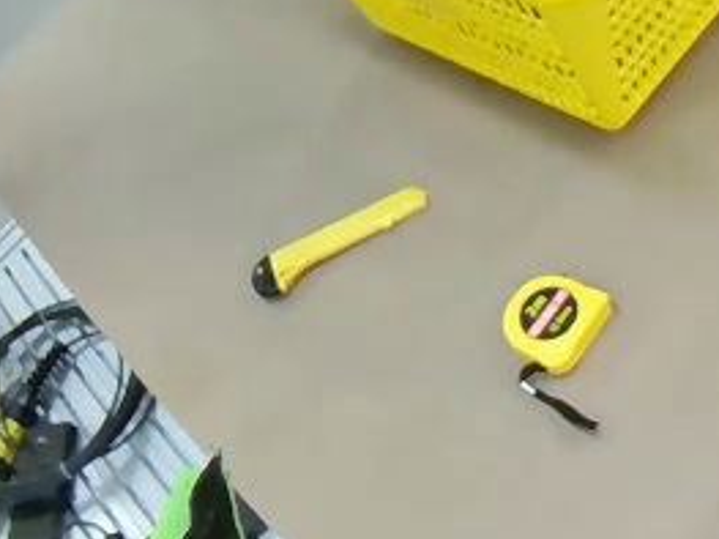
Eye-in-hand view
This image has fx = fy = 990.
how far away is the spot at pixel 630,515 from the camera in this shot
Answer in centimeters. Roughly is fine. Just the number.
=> 55
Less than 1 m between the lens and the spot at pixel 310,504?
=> Yes
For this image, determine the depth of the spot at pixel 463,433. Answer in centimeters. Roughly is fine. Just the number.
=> 63
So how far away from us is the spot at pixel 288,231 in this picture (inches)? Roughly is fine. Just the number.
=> 31
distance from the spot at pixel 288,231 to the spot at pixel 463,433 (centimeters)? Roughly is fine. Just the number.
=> 24
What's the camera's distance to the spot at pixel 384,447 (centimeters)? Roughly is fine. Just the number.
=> 64
